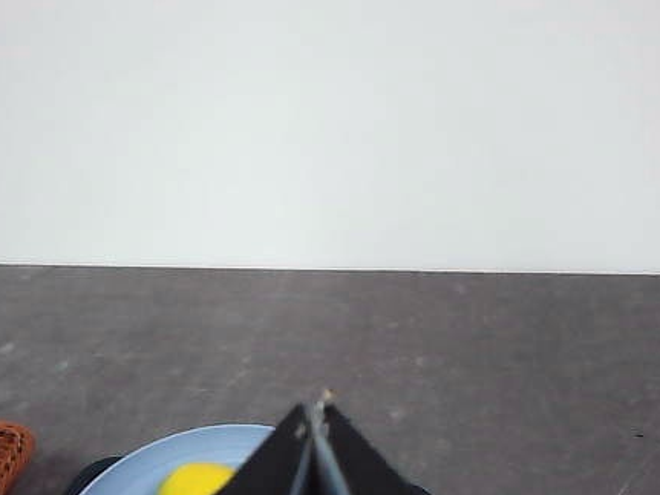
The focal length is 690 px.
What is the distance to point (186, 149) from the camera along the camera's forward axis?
31.60 inches

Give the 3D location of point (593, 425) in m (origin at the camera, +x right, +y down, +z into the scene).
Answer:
(0.208, 0.141, 0.545)

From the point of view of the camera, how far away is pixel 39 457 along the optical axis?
53.8 centimetres

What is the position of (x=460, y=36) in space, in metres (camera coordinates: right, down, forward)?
(0.131, -0.212, 0.715)

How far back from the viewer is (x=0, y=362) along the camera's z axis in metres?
0.672

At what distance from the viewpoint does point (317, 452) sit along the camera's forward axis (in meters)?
0.108

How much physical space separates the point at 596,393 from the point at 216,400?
0.325 meters

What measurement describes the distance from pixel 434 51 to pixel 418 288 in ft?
0.825

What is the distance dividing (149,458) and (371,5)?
1.600 ft

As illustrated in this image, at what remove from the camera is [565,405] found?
57.0 centimetres

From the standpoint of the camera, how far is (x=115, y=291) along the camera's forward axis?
0.805 meters

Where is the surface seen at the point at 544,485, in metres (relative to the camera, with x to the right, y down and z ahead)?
(0.152, 0.169, 0.488)

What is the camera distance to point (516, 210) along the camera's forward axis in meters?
0.778

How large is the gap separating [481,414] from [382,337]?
14.7cm

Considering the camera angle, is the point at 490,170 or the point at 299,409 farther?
the point at 490,170

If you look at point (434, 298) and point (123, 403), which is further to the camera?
point (434, 298)

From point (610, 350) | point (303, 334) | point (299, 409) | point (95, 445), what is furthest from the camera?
point (303, 334)

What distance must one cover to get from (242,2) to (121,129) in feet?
0.669

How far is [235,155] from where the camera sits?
798 mm

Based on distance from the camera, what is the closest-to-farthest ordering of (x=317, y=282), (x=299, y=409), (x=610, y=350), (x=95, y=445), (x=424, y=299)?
(x=299, y=409) < (x=95, y=445) < (x=610, y=350) < (x=424, y=299) < (x=317, y=282)

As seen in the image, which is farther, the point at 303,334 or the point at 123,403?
the point at 303,334

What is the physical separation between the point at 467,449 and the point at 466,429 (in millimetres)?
25

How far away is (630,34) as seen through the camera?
694 millimetres
